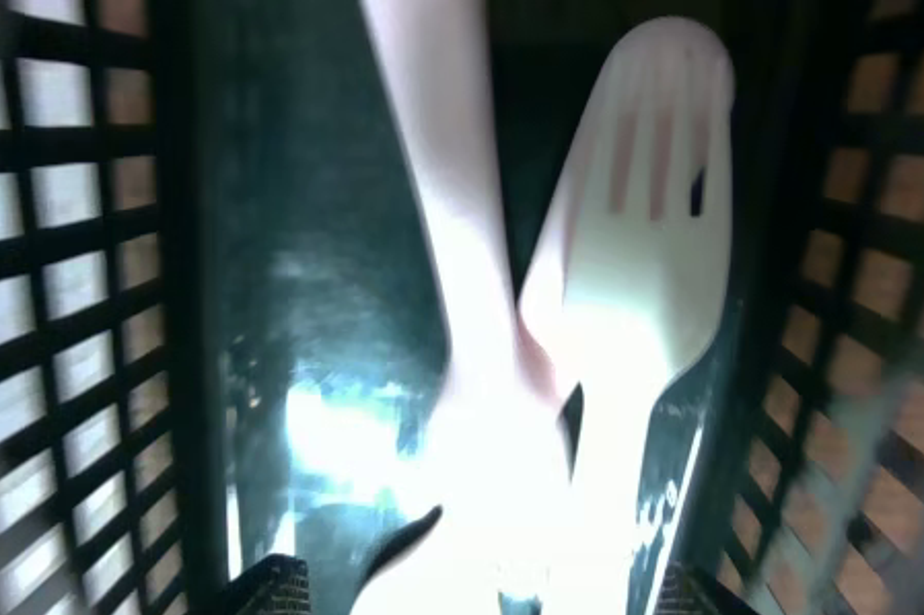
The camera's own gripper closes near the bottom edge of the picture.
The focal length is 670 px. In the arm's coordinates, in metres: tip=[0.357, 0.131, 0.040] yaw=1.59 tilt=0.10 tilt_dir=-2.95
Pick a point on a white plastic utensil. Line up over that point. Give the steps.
White plastic utensil: pixel (624, 332)
Where the gripper would land: (482, 501)
Offset right in the image ≈ 0.025 m
Offset up in the image ≈ 0.033 m
Image right, in the arm's axes = (cos(yaw), sin(yaw)) = (cos(1.59), sin(1.59)) = (-0.019, 1.000)
Image up, in the arm's axes = (-sin(yaw), cos(yaw)) = (-1.000, -0.019)
Move = offset right * image right + offset up * image up = 0.025 * (-0.019, 1.000) + 0.033 * (-1.000, -0.019) = (-0.033, 0.024) m
New position = tip + move = (0.357, 0.131) + (-0.033, 0.024) = (0.324, 0.155) m
Length of the move = sqrt((-0.033)^2 + 0.024^2) = 0.041 m
Lined up before the move (within 0.02 m)? 0.041 >= 0.02, so no
